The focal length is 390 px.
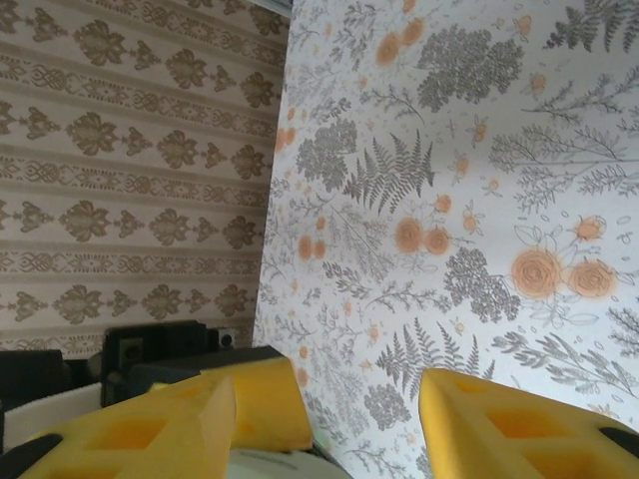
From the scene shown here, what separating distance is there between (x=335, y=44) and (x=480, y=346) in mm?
470

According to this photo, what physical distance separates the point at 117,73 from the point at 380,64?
43.2 cm

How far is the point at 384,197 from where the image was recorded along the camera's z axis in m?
0.48

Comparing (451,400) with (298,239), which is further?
(298,239)

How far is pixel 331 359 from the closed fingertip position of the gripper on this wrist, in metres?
0.47

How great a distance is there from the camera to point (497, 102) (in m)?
0.36

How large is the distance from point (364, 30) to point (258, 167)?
35.2cm

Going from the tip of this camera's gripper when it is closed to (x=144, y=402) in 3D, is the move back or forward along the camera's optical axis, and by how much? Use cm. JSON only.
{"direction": "back", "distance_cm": 1.9}

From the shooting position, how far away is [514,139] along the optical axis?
1.142ft

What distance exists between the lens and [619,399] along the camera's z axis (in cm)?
27.4

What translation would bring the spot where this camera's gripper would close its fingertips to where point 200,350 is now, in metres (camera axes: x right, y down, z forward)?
(-0.058, 0.016, 0.087)

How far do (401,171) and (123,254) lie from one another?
19.80 inches

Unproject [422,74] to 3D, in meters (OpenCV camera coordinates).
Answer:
(0.114, -0.188, 0.441)

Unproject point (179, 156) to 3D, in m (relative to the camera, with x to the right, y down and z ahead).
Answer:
(-0.259, -0.150, 0.704)

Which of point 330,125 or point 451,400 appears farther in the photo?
point 330,125

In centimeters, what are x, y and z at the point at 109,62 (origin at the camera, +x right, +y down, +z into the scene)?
(-34.3, -28.5, 62.1)

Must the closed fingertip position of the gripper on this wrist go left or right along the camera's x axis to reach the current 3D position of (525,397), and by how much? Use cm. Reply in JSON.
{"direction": "right", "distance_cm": 3.7}

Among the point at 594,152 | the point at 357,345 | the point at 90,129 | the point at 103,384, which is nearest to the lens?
the point at 103,384

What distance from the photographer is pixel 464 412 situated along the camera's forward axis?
0.224 feet

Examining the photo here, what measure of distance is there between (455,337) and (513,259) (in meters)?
0.10

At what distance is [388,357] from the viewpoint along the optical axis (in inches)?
18.10

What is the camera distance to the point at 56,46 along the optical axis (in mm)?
580

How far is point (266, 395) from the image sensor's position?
13.0 centimetres

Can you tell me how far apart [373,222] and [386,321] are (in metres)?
0.12

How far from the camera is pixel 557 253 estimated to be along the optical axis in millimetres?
314

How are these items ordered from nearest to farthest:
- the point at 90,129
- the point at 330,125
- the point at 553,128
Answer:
the point at 553,128 < the point at 330,125 < the point at 90,129

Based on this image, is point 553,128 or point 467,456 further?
point 553,128
